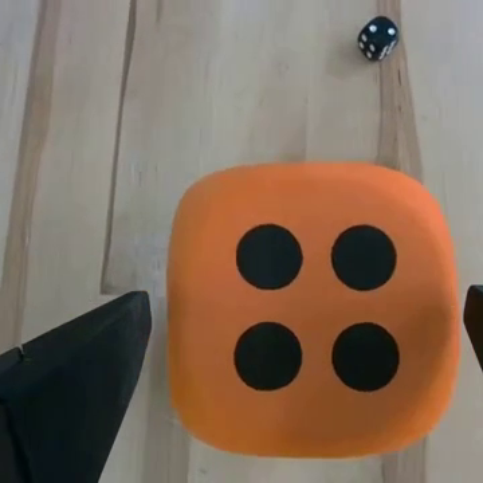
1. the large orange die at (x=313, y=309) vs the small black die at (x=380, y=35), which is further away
small black die
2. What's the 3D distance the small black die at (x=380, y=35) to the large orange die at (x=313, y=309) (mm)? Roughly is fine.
143
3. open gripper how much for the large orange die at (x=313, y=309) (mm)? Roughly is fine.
76
